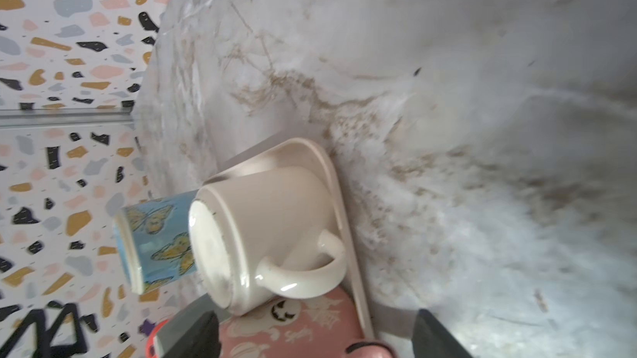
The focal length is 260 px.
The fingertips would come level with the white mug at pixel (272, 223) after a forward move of 7.0 centimeters.
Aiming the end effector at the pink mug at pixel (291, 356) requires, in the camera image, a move down.
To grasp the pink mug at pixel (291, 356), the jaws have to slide left.
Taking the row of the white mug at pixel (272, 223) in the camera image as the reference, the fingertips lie below it.
